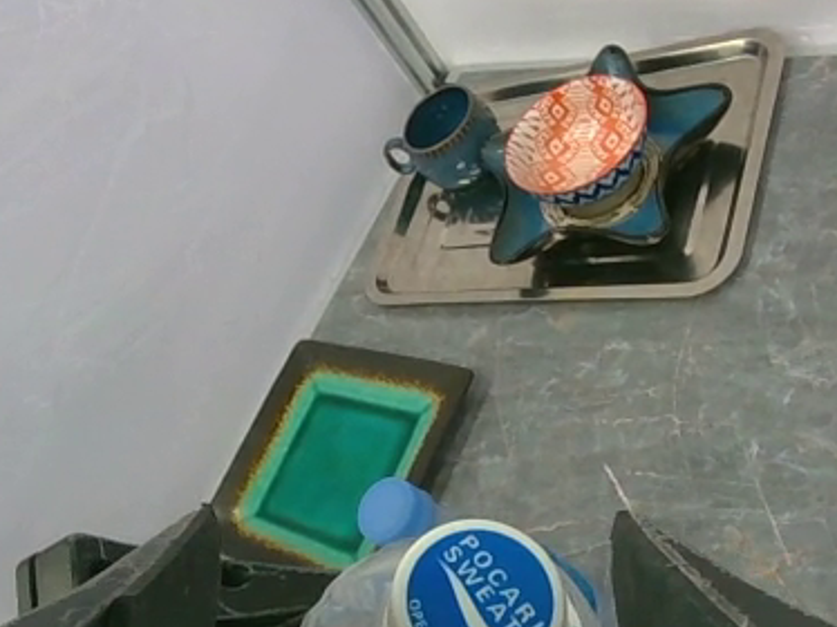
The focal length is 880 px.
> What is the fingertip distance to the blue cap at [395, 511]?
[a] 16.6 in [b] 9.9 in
b
